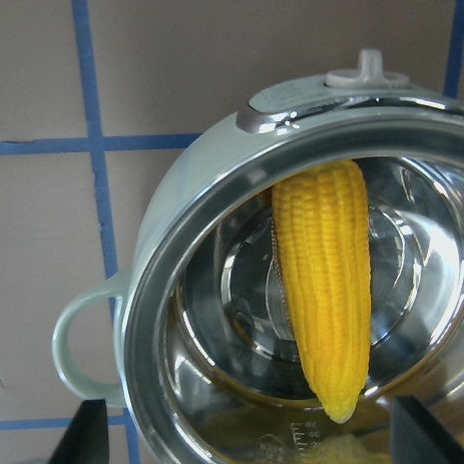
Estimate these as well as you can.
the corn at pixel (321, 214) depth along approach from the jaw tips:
3 inches
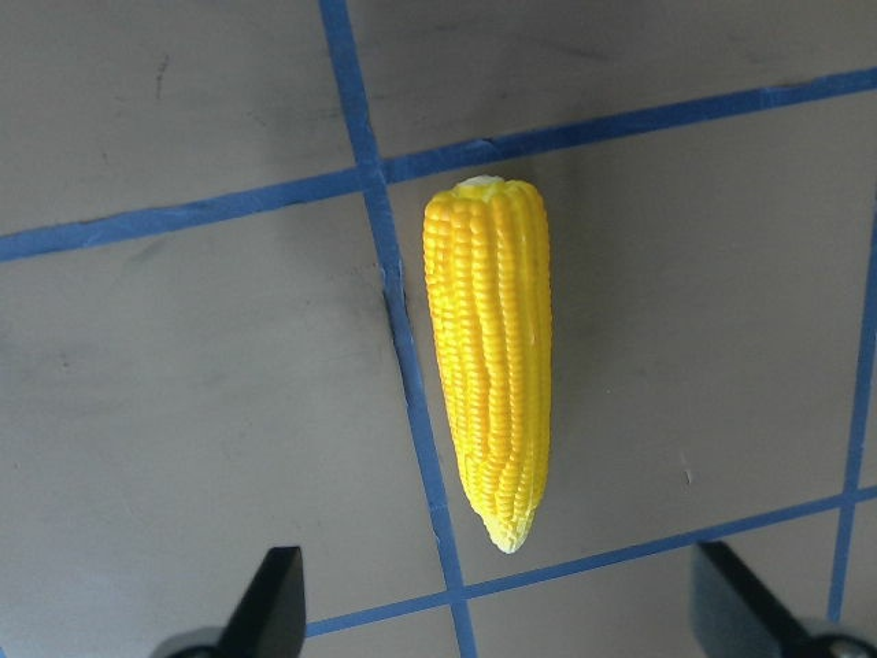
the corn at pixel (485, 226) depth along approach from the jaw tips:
3 inches
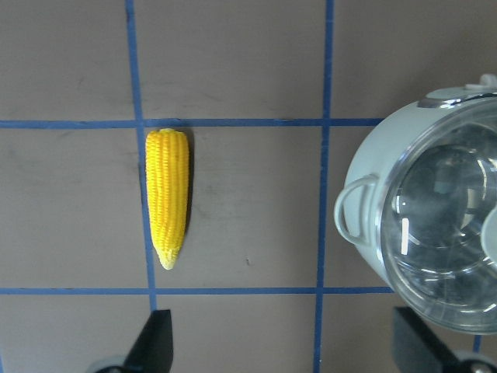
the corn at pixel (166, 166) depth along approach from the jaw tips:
11 inches
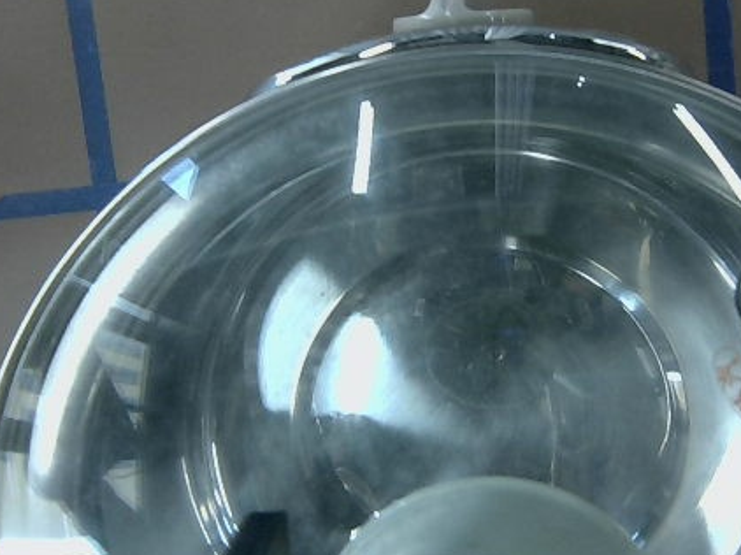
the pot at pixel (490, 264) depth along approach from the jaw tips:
4 inches
